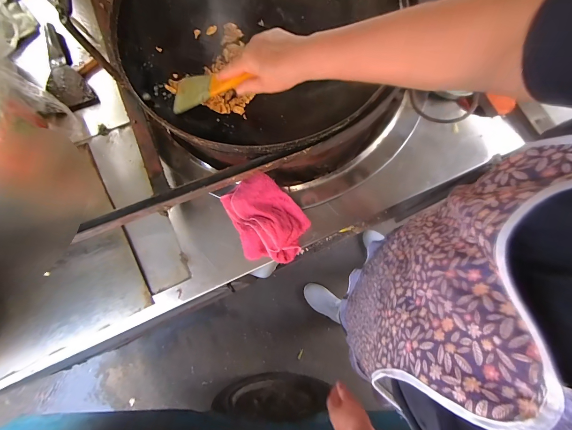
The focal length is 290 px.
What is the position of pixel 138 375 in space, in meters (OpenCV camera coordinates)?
(-0.567, 0.616, 1.105)

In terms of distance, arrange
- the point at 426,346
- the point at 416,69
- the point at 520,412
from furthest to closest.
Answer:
the point at 416,69, the point at 426,346, the point at 520,412

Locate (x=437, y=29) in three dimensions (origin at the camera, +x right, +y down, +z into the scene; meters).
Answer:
(0.152, -0.186, 0.288)

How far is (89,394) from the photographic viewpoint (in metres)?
1.057

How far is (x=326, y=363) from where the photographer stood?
113.3cm

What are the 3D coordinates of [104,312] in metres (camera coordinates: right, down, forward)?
(-0.313, 0.168, 0.496)

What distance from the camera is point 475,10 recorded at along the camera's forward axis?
0.869ft

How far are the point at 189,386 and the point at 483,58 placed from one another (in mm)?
1311

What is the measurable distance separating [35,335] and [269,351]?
86.7cm

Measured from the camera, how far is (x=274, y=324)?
1214mm

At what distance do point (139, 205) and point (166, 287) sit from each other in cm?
15.5

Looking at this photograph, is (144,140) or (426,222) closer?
(426,222)

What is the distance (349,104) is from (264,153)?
0.568ft

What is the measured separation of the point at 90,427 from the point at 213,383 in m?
0.503

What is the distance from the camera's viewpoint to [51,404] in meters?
1.015

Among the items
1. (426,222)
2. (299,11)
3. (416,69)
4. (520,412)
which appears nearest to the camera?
(520,412)

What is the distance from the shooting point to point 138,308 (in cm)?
51.0

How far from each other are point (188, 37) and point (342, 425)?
2.447 ft

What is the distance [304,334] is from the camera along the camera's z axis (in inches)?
47.14

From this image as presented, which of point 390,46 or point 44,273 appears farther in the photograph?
point 44,273

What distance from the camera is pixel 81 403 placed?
103.0 cm

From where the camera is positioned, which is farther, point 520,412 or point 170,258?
point 170,258

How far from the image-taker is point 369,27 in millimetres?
327
